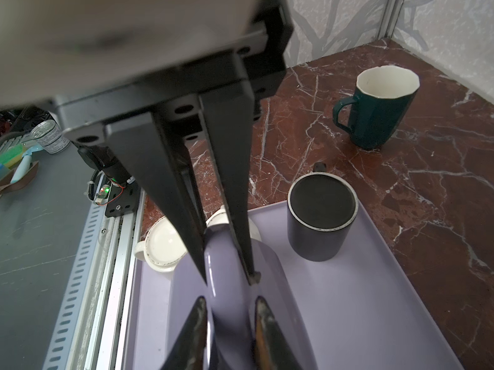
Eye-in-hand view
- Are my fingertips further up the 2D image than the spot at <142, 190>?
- no
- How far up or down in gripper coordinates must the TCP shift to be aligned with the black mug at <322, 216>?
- down 5.4 cm
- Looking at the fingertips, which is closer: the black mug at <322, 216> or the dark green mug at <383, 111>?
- the black mug
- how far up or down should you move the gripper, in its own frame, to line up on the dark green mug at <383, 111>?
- up 3.5 cm
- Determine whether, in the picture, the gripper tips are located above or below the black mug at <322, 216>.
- below
